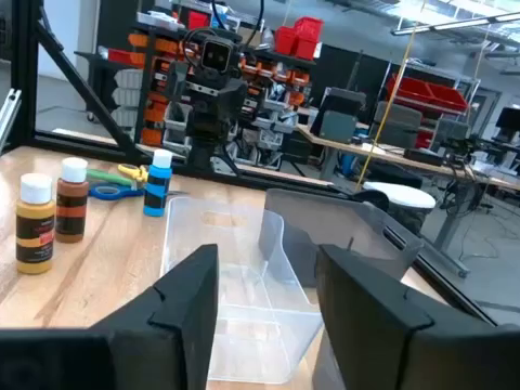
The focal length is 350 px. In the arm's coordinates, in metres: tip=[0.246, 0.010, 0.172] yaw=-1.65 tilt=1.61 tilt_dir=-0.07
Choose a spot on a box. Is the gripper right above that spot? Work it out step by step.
Box: at (269, 319)
Spot straight below the gripper: below the image
Offset right in the image ≈ 0.041 m
Offset up in the image ≈ 0.119 m
Image right, in the arm's axes = (cos(yaw), sin(yaw)) = (cos(-1.65), sin(-1.65)) = (-0.079, -0.997)
Image up, in the arm's axes = (-sin(yaw), cos(yaw)) = (0.997, -0.079)
Move = offset right × image right + offset up × image up = 0.041 × (-0.079, -0.997) + 0.119 × (0.997, -0.079) = (0.115, -0.050) m
Goal = tip + move = (0.246, 0.010) + (0.115, -0.050) = (0.361, -0.040) m
Length of the move = √(0.115² + (-0.050)²) = 0.125 m
Lined up (within 0.02 m)? 0.125 ≥ 0.02, so no
